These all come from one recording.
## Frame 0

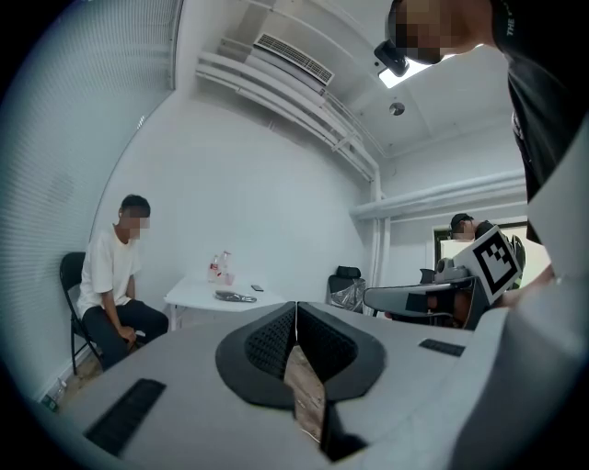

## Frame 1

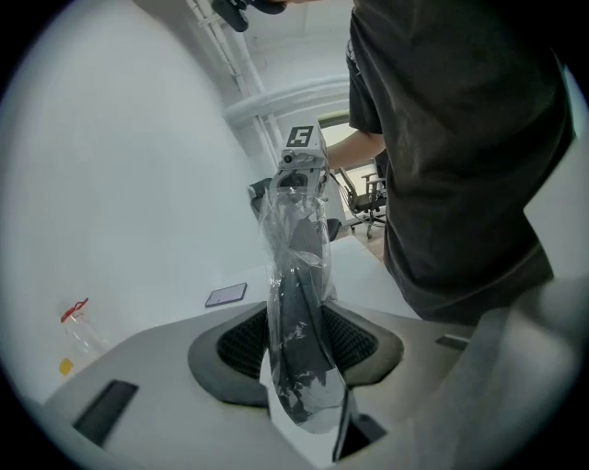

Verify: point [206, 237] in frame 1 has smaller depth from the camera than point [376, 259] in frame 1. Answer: No.
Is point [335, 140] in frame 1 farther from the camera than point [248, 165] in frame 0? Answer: Yes.
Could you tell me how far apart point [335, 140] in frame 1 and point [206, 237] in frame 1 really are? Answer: 7.6 ft.
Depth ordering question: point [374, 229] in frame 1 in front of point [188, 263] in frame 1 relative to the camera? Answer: No.
